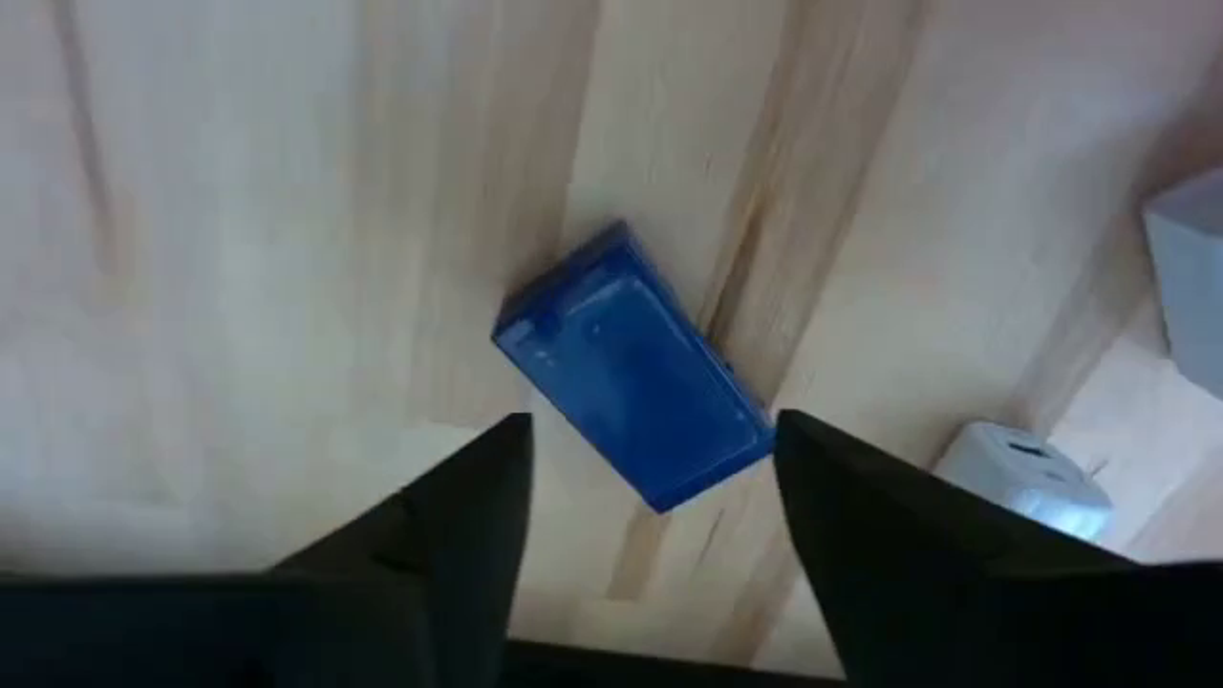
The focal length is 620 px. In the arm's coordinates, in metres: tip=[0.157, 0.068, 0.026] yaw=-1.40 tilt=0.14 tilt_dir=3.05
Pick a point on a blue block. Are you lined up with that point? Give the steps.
Blue block: pixel (631, 367)
Where the gripper would land: (662, 364)
Offset right in the picture ≈ -0.006 m
Offset up in the picture ≈ -0.001 m
Picture right, in the arm's axes = (cos(yaw), sin(yaw)) = (cos(-1.40), sin(-1.40)) = (0.170, -0.985)
Picture up, in the arm's axes = (-sin(yaw), cos(yaw)) = (0.985, 0.170)
Move = offset right * picture right + offset up * picture up = -0.006 * (0.170, -0.985) + (-0.001) * (0.985, 0.170) = (-0.002, 0.006) m
New position = tip + move = (0.157, 0.068) + (-0.002, 0.006) = (0.155, 0.074) m
Distance to move = sqrt((-0.002)^2 + 0.006^2) = 0.006 m
Lined up (within 0.02 m)? 0.006 < 0.02, so yes
